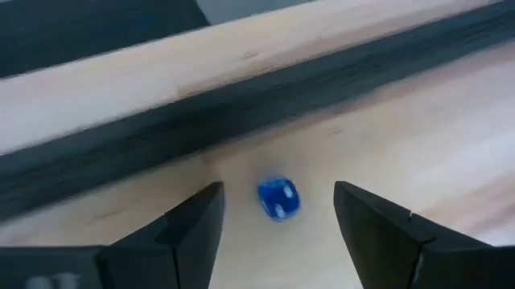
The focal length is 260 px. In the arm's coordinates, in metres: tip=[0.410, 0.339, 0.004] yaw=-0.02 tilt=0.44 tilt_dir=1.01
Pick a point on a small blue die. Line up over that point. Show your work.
Small blue die: at (279, 197)
Going straight down, the gripper lands at: (283, 192)
Error right in the image ≈ -0.002 m
Error up in the image ≈ -0.002 m
Image right, in the arm's axes = (cos(yaw), sin(yaw)) = (cos(-0.02), sin(-0.02)) = (1.000, -0.020)
Image up, in the arm's axes = (-sin(yaw), cos(yaw)) = (0.020, 1.000)
Move = error right × image right + error up × image up = -0.002 × (1.000, -0.020) + (-0.002) × (0.020, 1.000) = (-0.002, -0.002) m
Goal = tip + move = (0.410, 0.339) + (-0.002, -0.002) = (0.408, 0.337) m
Distance to move = √((-0.002)² + (-0.002)²) = 0.003 m
Lined up before moving (within 0.02 m)? 0.003 < 0.02, so yes
